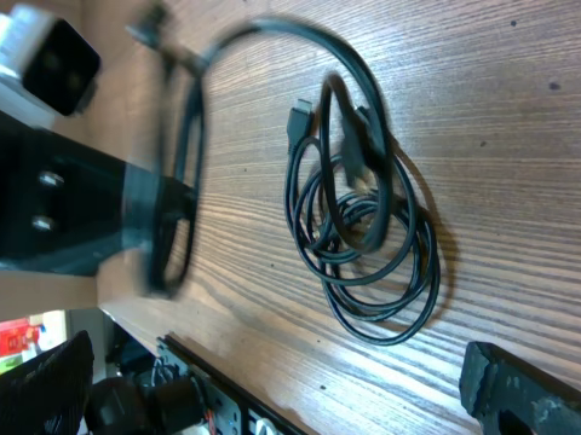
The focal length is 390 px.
Camera-wise, the point at (539, 253) or the point at (339, 271), which is closer? Answer in JSON.
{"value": "point at (539, 253)"}

I need to know: is the point at (61, 294) over 2 m from the camera? Answer in JSON.
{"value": false}

What distance separates the point at (280, 98) from the camera, in metres? Answer in JSON.
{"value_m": 0.379}

How far back from the lens is the point at (277, 224), in metres? Answer in JSON.
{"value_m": 0.397}

What is the true 3D distance from the point at (448, 253) to the point at (61, 294), in metres? Answer in JSON.
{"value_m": 0.894}

I want to know how far the point at (280, 98) is from the point at (105, 180). (in metres) Answer in JSON.
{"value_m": 0.240}

